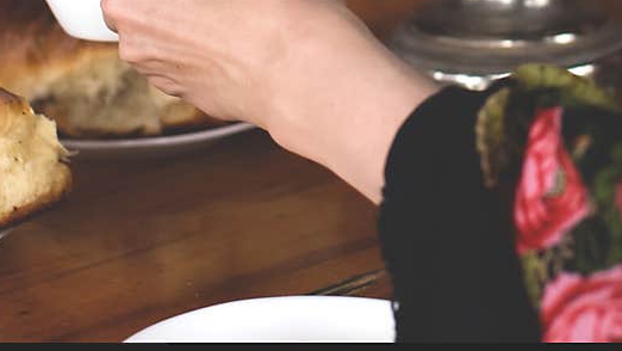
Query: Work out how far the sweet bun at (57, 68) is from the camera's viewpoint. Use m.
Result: ~1.609 metres
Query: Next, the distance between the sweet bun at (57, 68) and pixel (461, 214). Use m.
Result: ~0.424 metres
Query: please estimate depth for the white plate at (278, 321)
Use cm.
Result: ~133.4 centimetres
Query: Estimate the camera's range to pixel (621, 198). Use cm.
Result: ~120.4 centimetres
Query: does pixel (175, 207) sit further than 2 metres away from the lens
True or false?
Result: false
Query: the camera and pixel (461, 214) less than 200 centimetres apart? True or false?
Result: true
